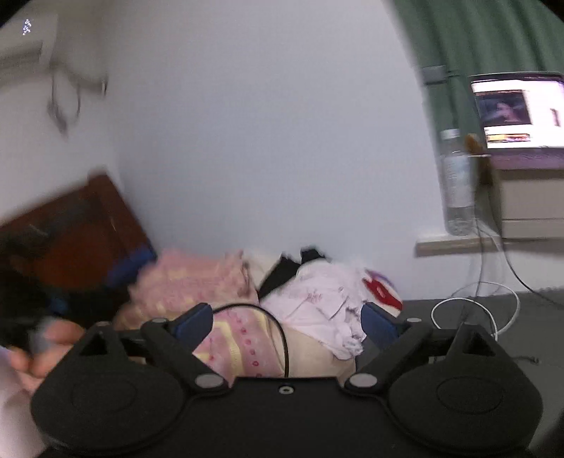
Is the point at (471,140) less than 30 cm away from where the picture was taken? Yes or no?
no
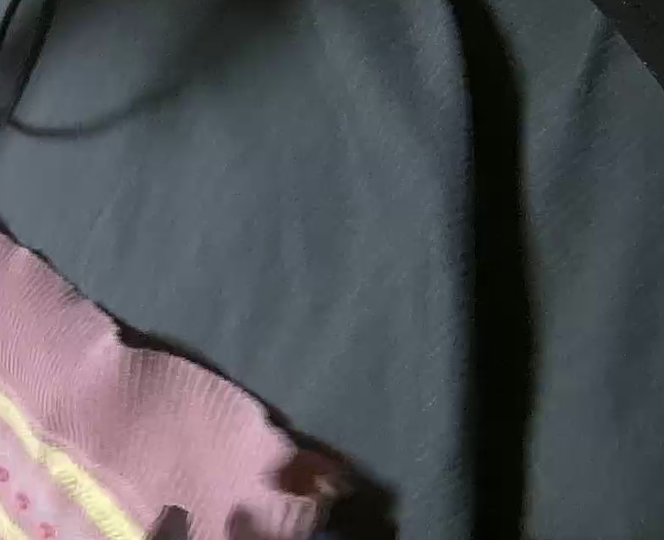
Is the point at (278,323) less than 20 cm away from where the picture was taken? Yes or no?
yes
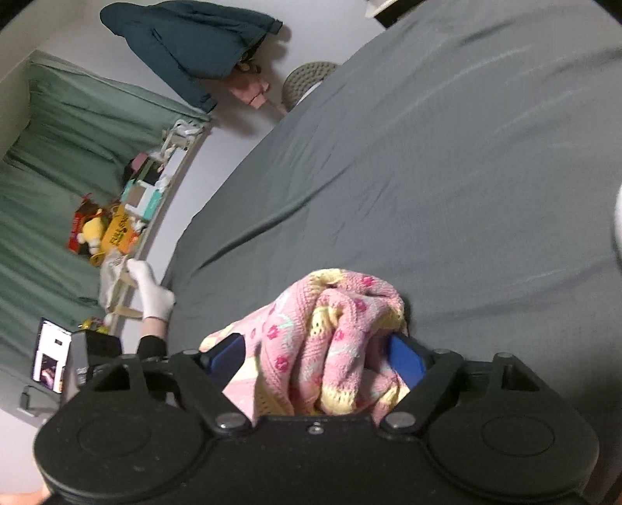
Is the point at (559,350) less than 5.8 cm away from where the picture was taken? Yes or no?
no
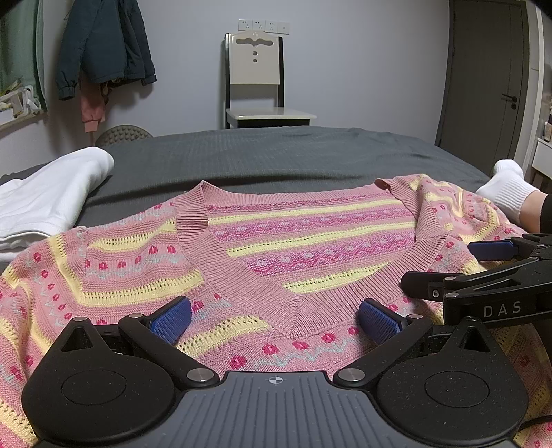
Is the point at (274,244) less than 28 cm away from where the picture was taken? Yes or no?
yes
